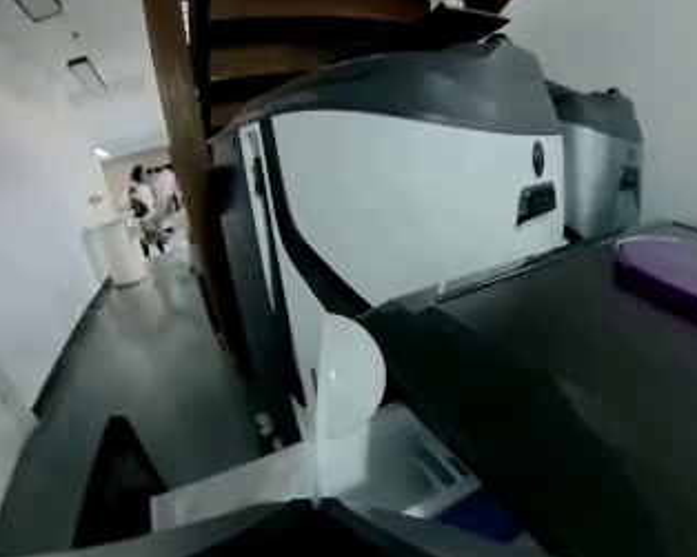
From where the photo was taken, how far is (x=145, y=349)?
1.969 meters

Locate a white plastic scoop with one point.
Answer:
(347, 378)

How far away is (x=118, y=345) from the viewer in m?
2.038

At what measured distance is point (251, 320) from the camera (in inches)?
30.55

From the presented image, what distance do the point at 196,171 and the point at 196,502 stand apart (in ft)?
4.465

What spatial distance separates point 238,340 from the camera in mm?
1576

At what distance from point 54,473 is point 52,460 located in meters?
0.102

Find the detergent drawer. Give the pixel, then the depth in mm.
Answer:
(214,498), 146 mm

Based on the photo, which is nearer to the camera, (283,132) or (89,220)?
(283,132)

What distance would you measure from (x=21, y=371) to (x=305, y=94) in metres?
2.098

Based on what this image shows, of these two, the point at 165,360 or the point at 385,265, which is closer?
the point at 385,265

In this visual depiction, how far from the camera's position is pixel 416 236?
41.8 cm

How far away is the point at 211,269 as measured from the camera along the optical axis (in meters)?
1.452

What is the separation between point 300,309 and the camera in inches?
21.81

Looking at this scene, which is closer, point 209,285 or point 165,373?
point 209,285

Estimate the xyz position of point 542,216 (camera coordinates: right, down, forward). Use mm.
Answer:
(305, -105, 502)

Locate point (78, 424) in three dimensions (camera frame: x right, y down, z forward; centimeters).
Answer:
(-138.5, 70.6, 129.2)

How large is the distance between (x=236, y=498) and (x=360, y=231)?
1.163 ft

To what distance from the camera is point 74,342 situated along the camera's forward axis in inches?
82.82
